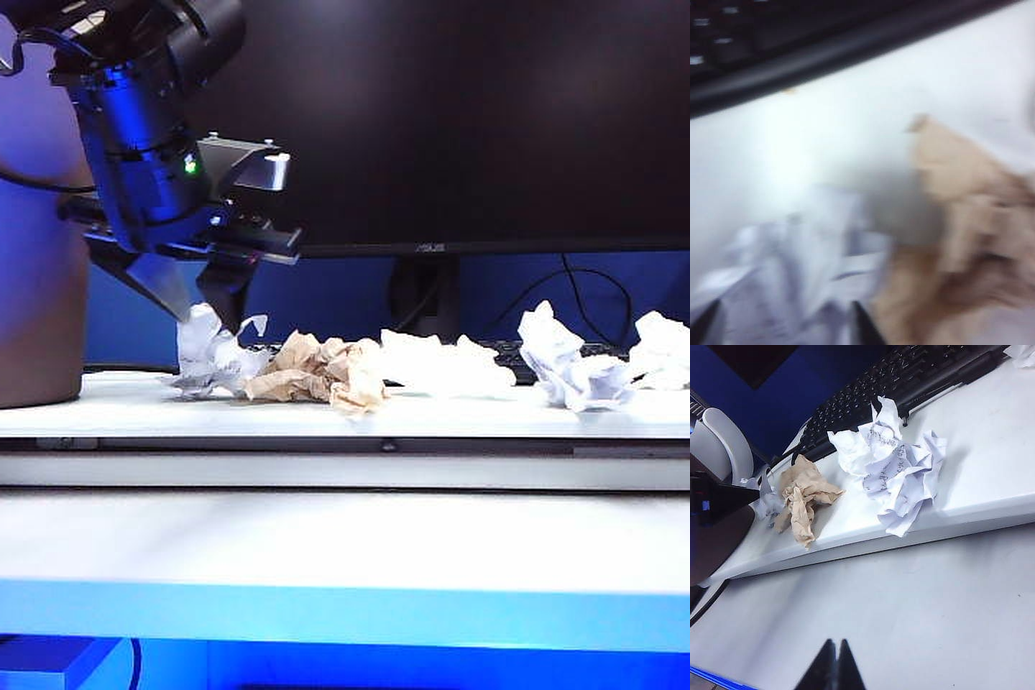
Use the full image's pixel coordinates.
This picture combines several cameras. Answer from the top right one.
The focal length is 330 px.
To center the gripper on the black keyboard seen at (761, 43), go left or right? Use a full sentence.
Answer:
Relative to my fingers, the black keyboard seen at (761, 43) is on my left.
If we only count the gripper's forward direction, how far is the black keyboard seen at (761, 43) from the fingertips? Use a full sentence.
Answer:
In the pointing direction, the distance still to close between the jaws and the black keyboard seen at (761, 43) is 12.6 cm.
